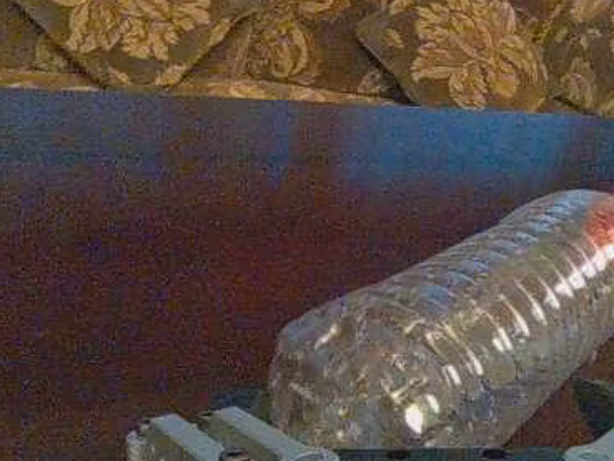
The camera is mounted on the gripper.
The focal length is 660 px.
Point 263,200 and point 212,340 differ in depth, and the closer of them is point 212,340.
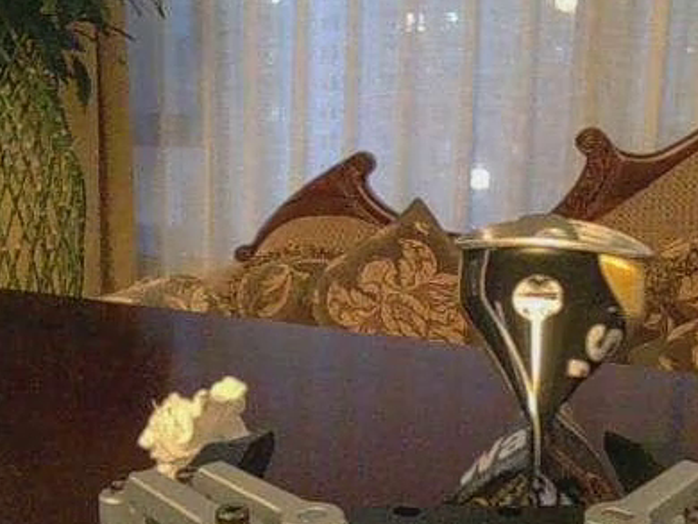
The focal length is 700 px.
Point 192,422 and point 38,431 differ in depth, and the closer of them is point 192,422.
